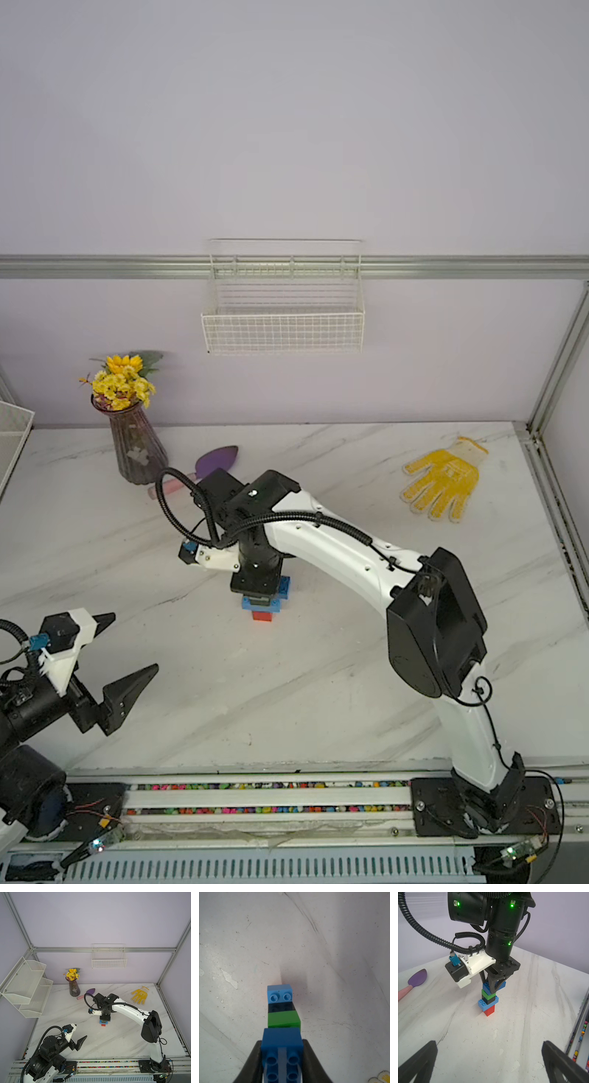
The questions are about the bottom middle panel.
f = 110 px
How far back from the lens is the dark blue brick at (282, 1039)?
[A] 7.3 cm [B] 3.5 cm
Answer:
[A]
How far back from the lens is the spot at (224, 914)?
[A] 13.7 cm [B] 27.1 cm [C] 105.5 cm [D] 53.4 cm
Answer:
[A]
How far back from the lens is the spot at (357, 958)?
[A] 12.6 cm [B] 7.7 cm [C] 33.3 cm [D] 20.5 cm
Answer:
[D]
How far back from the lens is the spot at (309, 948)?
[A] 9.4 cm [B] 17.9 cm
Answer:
[B]
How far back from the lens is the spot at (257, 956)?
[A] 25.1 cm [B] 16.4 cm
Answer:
[B]
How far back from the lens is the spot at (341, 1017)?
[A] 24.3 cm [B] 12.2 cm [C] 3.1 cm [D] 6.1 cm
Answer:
[A]
